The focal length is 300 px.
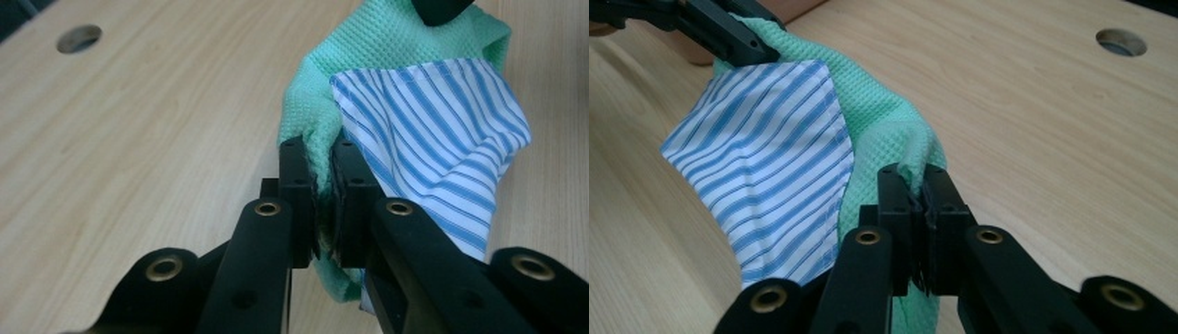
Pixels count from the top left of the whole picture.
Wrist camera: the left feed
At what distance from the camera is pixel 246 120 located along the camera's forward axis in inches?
9.94

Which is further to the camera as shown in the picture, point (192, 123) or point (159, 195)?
point (192, 123)

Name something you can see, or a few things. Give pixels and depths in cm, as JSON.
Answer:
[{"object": "mint-green waffle cloth", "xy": [389, 42], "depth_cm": 13.6}]

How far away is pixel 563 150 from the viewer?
215 millimetres

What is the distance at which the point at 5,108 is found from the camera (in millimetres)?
285

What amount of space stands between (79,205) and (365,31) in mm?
231

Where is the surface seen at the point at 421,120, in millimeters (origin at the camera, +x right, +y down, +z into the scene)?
(55, -20, 131)

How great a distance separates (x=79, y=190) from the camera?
23.2 cm

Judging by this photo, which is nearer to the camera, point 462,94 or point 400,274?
point 400,274

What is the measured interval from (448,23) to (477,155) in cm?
6.8

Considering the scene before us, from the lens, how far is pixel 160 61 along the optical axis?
30.0cm

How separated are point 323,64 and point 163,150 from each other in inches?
6.41

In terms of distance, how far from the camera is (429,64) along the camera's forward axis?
0.14 metres

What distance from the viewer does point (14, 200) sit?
0.760 ft

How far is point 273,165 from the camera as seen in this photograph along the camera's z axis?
22.8 cm

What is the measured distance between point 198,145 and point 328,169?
173mm

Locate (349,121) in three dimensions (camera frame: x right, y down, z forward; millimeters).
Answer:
(20, -16, 108)

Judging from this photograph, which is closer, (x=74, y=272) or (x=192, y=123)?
(x=74, y=272)
